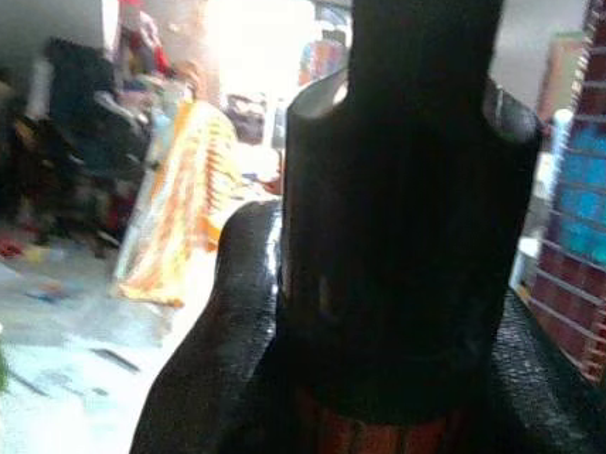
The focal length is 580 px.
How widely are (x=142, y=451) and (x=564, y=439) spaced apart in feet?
0.136

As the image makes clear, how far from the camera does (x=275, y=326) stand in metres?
0.066

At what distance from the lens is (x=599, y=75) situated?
2.670ft

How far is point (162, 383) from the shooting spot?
0.064 meters

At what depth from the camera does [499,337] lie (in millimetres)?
65

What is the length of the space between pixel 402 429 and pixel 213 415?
2.0 cm

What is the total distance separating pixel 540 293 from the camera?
2.909ft

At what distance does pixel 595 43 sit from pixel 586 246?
29.8cm

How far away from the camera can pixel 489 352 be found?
0.060 meters

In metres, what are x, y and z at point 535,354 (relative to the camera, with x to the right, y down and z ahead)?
(0.026, 0.014, 0.063)

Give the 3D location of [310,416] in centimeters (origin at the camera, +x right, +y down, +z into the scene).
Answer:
(0.1, 2.1, 6.4)

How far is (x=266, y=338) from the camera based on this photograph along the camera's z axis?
0.065 m

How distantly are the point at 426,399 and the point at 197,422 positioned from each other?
23 mm

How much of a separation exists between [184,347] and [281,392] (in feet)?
0.043

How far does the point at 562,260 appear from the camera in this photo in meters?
0.850

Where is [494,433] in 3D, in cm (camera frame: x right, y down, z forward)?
(2.0, 2.1, 5.9)

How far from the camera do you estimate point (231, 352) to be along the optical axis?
6.3 centimetres

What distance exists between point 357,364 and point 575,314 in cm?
85.8
